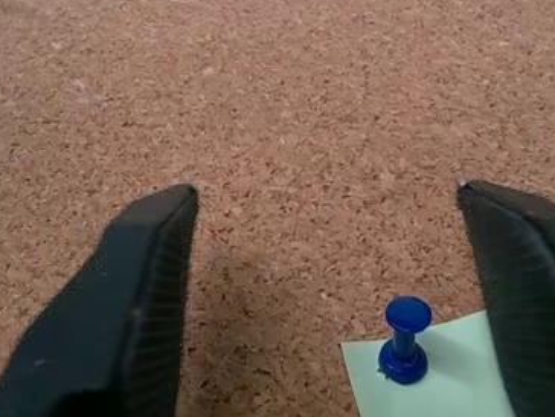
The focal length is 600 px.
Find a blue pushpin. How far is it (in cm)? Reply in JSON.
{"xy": [404, 336], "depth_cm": 8.7}
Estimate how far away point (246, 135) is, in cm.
14.0
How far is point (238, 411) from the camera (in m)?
0.09
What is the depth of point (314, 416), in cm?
9.0
